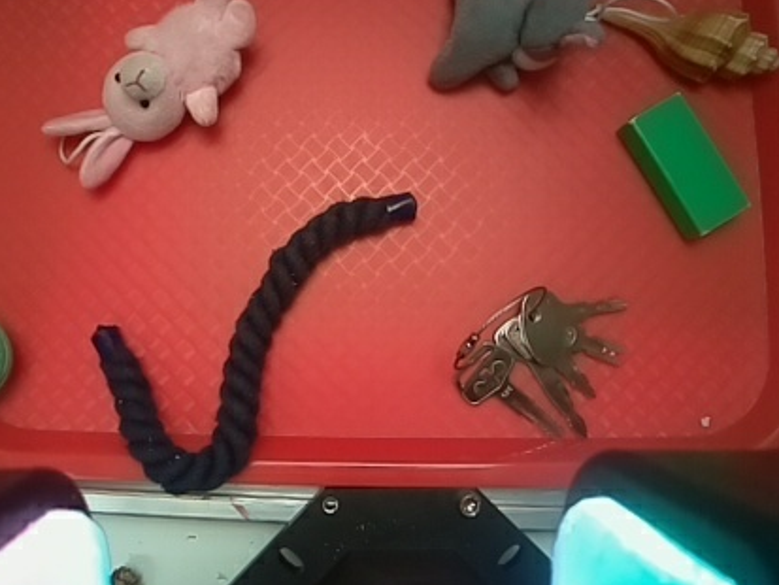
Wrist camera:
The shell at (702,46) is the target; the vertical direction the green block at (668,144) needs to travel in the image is up.
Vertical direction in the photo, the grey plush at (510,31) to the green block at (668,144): down.
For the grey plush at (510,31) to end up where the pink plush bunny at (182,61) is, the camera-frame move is 14.4 cm left, 1.2 cm down and 0.4 cm forward.
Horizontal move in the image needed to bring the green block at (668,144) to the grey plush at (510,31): left.
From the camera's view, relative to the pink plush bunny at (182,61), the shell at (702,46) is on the right.
